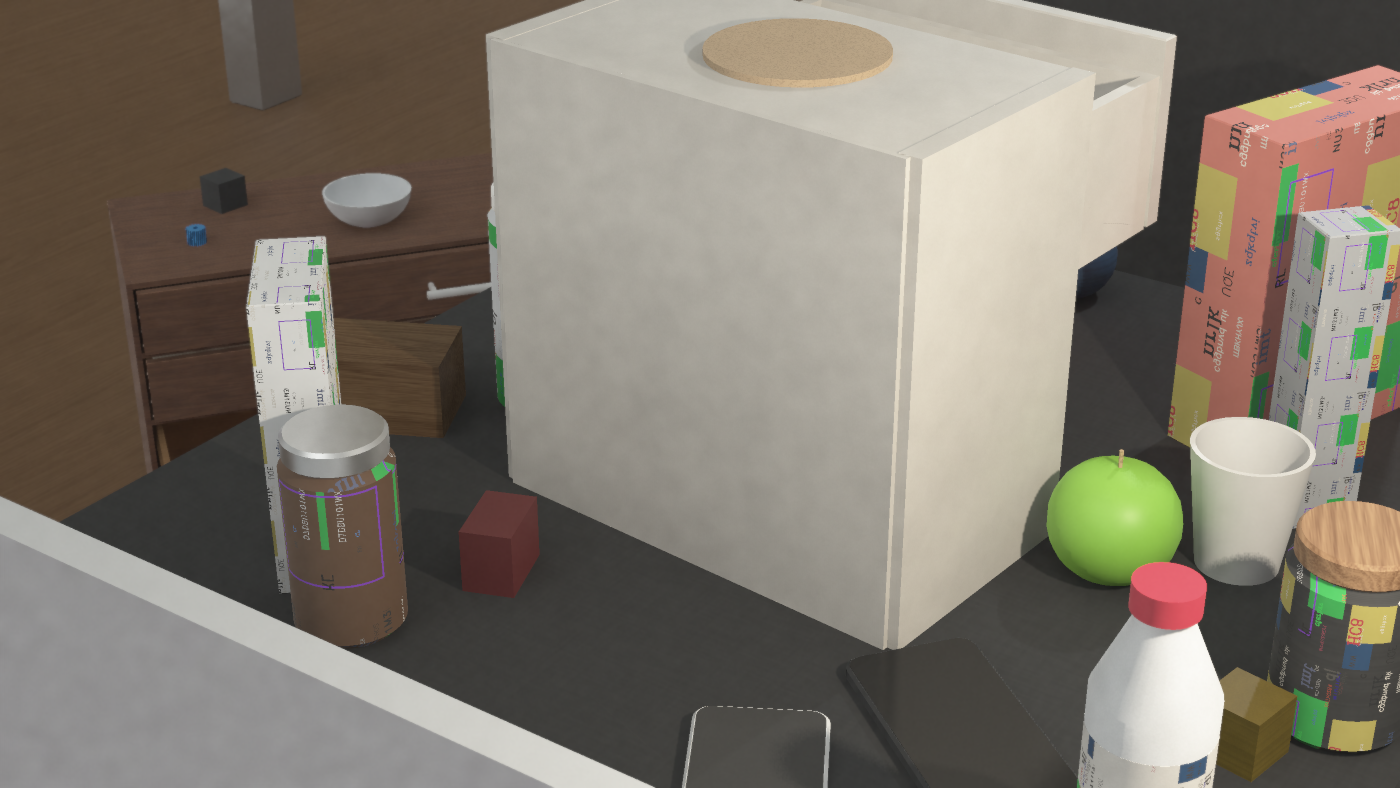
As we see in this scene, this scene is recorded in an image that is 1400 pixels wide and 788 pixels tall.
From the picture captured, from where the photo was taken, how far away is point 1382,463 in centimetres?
128.8

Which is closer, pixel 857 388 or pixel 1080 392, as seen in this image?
pixel 857 388

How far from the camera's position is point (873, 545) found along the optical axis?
1089mm

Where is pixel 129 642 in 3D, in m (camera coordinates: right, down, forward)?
(-0.234, 0.102, 0.858)

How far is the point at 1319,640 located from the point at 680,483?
14.03 inches

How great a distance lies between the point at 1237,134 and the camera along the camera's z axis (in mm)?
1201

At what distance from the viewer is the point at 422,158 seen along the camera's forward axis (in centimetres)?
427.4

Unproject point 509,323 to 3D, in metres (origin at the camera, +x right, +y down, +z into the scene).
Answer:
(-0.111, -0.041, 1.217)

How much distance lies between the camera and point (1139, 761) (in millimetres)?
859

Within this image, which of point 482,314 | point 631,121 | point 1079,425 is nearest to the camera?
point 631,121

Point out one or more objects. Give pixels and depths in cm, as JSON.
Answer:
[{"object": "cup", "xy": [1243, 503], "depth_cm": 113.5}, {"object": "cube", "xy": [1253, 724], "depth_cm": 100.1}]

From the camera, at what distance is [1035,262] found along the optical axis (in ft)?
3.606

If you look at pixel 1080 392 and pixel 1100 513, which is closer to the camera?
pixel 1100 513

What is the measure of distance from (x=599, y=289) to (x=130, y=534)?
31.5 cm

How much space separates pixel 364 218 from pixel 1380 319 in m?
1.752

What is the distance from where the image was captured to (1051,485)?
1197 millimetres

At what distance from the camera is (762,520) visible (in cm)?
113.8

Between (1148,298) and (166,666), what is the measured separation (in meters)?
0.860
